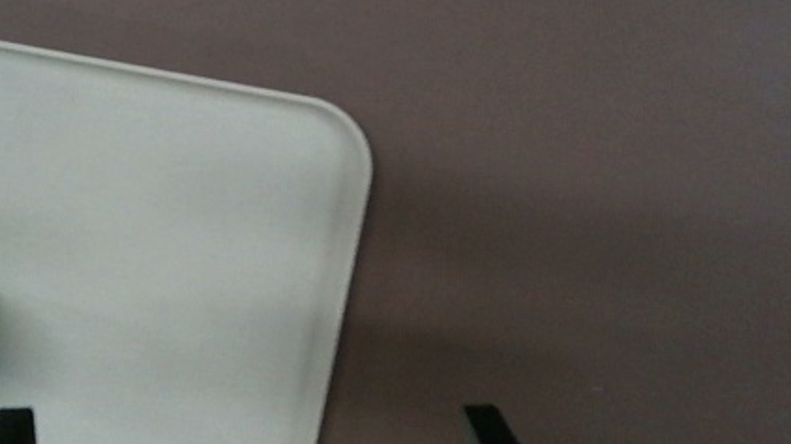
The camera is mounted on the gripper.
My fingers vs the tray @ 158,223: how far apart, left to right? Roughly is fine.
6 cm to the left

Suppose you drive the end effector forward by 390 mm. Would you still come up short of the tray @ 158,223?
No

